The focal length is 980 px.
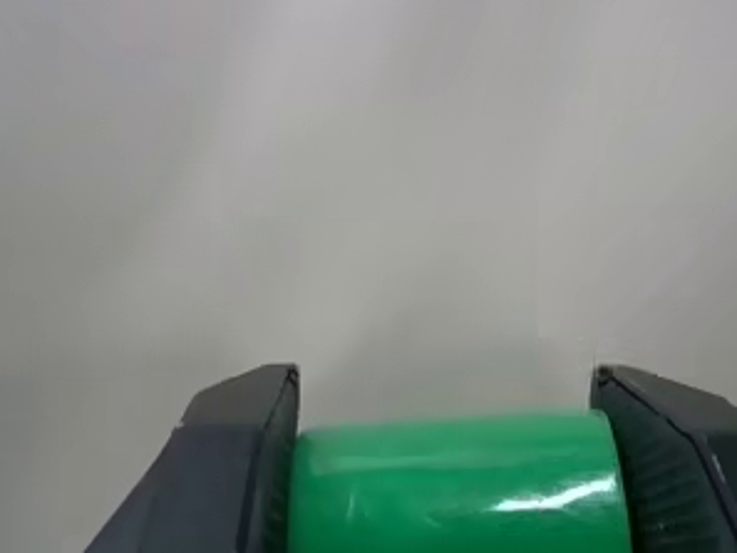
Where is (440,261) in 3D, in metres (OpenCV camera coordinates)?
(0.009, -0.002, 0.120)

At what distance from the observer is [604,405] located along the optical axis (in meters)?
0.099

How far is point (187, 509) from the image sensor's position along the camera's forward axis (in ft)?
0.231

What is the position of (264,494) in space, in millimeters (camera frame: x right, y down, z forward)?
(-8, 17, 74)

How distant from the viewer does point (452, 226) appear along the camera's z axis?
0.123m

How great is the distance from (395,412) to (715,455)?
0.134 feet

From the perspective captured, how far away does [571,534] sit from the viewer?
7.9 centimetres

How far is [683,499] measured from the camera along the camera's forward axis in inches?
2.92

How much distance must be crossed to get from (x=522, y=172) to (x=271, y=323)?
0.037 m

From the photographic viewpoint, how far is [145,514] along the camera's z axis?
0.070m

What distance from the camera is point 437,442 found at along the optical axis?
0.086 meters

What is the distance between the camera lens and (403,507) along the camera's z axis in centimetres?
8.2

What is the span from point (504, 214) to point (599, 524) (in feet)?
0.166

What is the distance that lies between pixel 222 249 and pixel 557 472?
0.062 m

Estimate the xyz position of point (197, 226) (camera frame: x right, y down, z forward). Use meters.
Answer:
(-0.023, -0.007, 0.132)

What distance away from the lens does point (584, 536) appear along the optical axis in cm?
7.9
